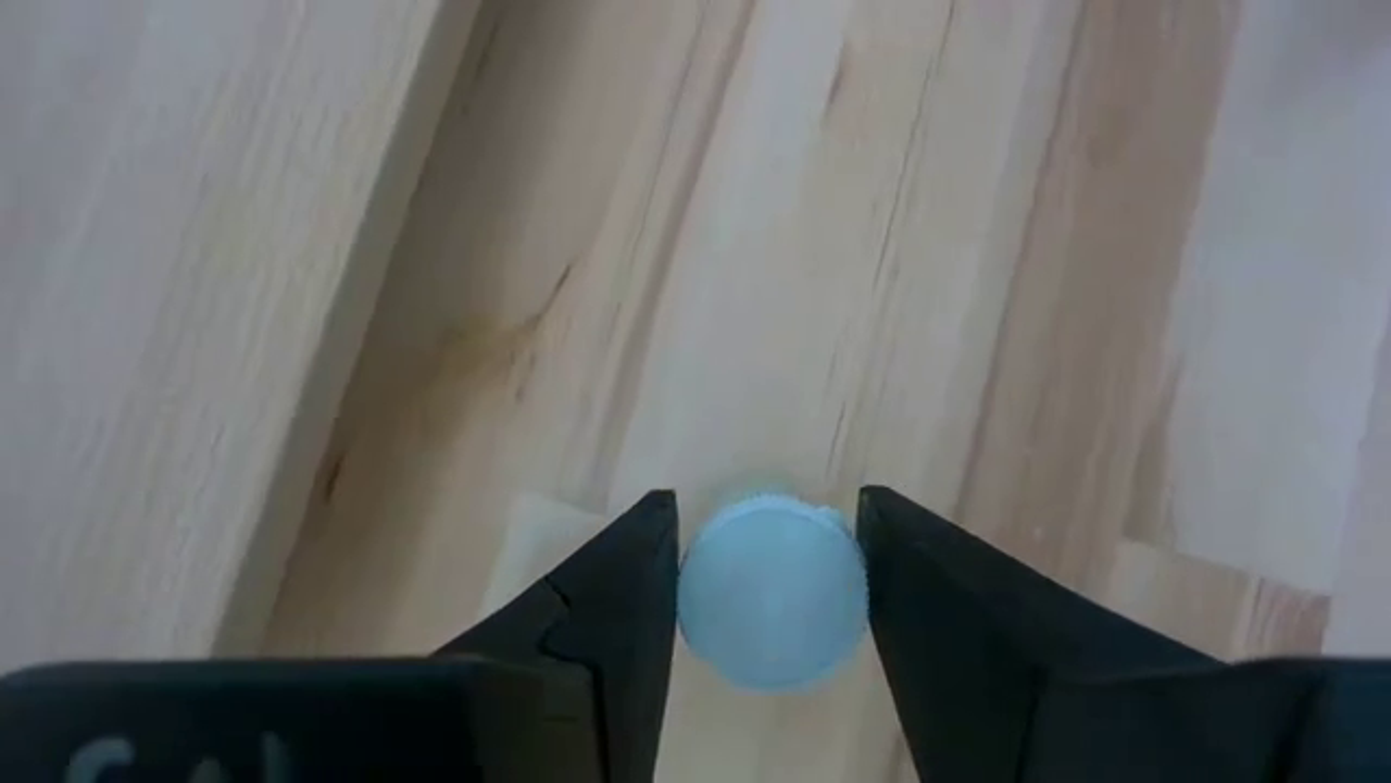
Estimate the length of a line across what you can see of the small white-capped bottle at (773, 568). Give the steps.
True size: about 2.6 cm
Endpoints: (773, 492), (773, 692)
Apparent size = 692 - 492 = 200 px
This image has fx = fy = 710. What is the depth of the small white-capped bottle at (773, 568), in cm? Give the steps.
Depth = focal length * true size / apparent size = 710 * 2.6 / 200 = 9.2 cm
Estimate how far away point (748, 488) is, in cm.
15.5
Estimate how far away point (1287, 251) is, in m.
0.152
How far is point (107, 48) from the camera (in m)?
0.130
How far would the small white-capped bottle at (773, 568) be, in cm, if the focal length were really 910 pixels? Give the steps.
Depth = focal length * true size / apparent size = 910 * 2.6 / 200 = 11.8 cm
